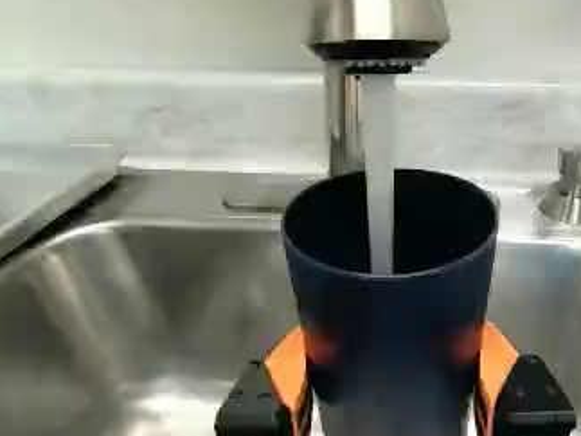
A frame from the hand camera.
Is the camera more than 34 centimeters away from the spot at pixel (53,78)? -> Yes.
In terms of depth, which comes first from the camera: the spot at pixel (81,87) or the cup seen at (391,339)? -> Comparing the spot at pixel (81,87) and the cup seen at (391,339), the smaller distance from the camera belongs to the cup seen at (391,339).
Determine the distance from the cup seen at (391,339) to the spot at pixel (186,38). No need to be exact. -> The vector from the cup seen at (391,339) to the spot at pixel (186,38) has a length of 45 centimeters.
